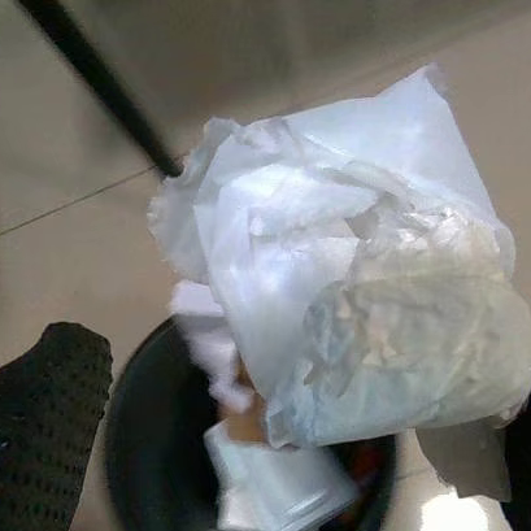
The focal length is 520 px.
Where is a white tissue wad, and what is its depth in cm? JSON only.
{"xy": [344, 234], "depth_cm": 7.7}
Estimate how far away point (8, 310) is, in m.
0.840
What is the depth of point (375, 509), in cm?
38.4
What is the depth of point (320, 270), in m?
0.075
